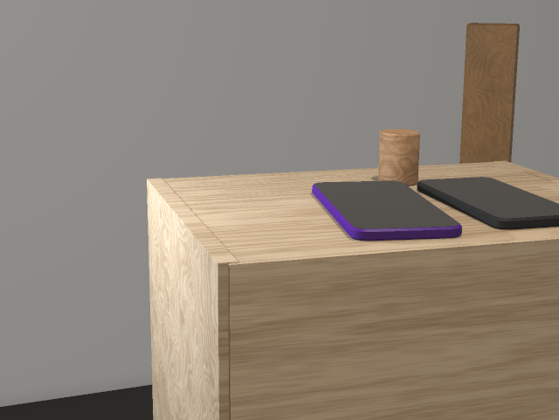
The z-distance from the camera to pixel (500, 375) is 629 millimeters.
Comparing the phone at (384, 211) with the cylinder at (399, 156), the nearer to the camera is the phone.
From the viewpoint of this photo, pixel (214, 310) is 572 millimeters away.
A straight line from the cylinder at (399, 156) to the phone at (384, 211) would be 132 millimeters long.
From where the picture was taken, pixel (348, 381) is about 595 millimeters away.
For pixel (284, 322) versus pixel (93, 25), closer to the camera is pixel (284, 322).
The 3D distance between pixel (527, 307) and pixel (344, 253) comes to 139 millimeters.
